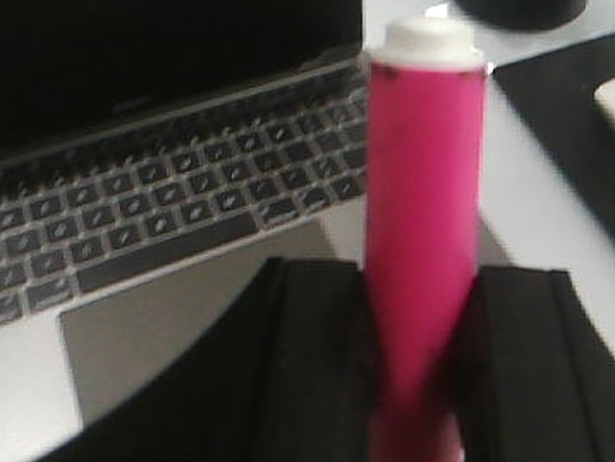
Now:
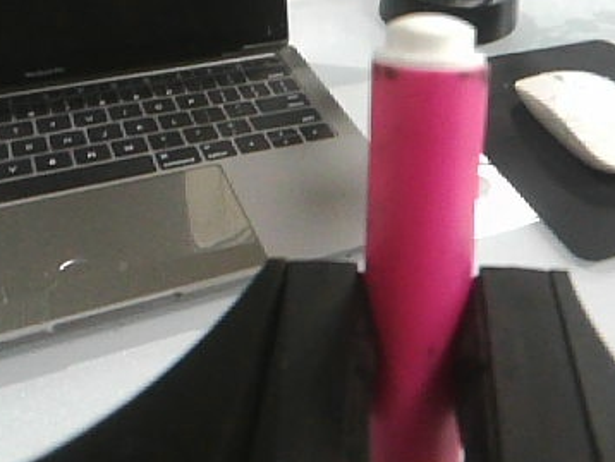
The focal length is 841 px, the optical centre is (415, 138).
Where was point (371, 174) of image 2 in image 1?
moved
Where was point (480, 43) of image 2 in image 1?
[552, 28]
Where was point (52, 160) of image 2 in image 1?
[159, 223]
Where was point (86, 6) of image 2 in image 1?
[167, 40]
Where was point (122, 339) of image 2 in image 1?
hidden
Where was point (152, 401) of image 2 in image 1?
on the gripper
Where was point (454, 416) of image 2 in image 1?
moved
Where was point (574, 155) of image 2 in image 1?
out of view
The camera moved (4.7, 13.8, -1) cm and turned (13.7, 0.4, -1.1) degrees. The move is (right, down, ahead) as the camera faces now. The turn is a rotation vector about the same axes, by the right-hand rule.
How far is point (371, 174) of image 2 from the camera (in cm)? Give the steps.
In image 1: it moved, so can't triangulate
Estimated depth ≈ 10.5 cm
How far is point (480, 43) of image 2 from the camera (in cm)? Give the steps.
In image 1: (552, 28)
Lens distortion: small
Without the rotation = (552, 28) rotated by (-13.7, -0.4, 1.1) degrees = (546, 233)
Parallax in y = 233 - 43 = 190 px
Pixels from centre = 233 - 138 = 95 px
Depth = (focal length * move down - pixels from centre * move ahead) / parallax = (841 * 13.8 - 95 * (-1)) / 190 = (11605.8 - (-95)) / 190 = 11700.8 / 190 = 61.6 cm
